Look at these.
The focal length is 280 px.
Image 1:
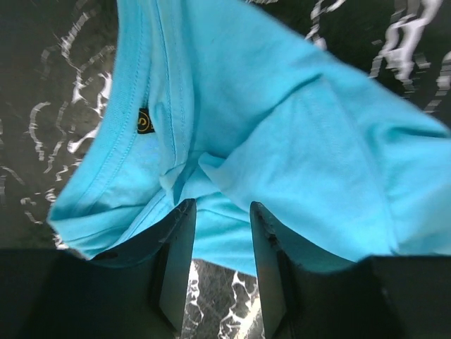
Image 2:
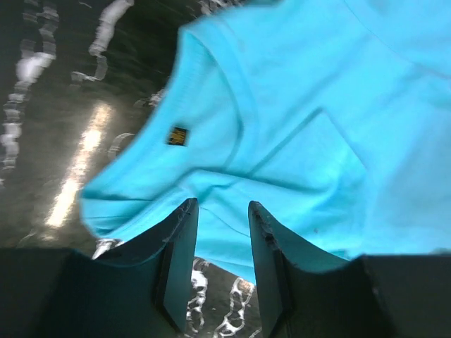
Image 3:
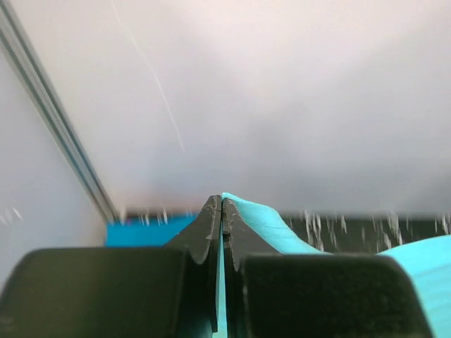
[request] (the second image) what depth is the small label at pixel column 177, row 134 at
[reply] about 0.238 metres
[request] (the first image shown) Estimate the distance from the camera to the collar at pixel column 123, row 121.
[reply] about 0.173 metres
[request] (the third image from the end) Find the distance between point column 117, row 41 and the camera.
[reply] about 0.157 metres
